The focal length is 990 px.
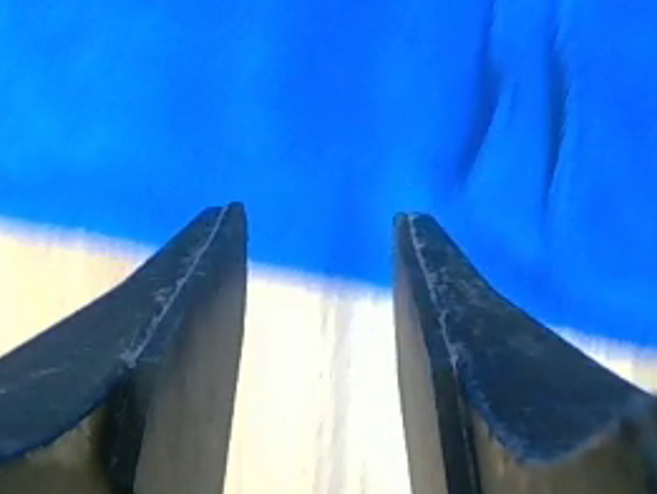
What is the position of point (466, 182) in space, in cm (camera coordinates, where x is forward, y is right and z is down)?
(20.7, 2.9, -1.4)

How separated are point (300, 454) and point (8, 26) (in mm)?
119

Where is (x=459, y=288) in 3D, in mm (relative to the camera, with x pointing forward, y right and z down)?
(109, 14, 4)

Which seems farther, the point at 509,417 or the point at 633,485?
the point at 509,417

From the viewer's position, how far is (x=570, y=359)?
9.0cm

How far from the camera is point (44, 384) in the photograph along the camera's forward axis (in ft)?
0.28

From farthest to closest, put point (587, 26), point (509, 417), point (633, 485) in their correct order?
point (587, 26) > point (509, 417) > point (633, 485)

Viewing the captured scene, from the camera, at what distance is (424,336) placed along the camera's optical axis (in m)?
0.10

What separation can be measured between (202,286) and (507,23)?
0.10 meters

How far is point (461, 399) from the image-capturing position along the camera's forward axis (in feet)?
0.26

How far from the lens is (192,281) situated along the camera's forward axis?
0.12m

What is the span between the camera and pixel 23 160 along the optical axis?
0.741 ft

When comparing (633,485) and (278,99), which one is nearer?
(633,485)

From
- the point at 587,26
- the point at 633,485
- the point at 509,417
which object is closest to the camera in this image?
the point at 633,485

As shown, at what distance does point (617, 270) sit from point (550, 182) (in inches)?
0.93

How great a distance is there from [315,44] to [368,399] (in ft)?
0.27

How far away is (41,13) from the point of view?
0.21m

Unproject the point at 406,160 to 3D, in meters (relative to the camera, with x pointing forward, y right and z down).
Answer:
(0.208, 0.017, -0.019)

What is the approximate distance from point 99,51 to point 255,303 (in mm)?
67

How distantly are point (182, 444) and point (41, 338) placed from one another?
0.066 ft

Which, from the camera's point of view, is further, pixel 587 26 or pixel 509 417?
pixel 587 26

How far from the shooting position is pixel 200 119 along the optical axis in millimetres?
214

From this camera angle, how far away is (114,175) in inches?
8.76
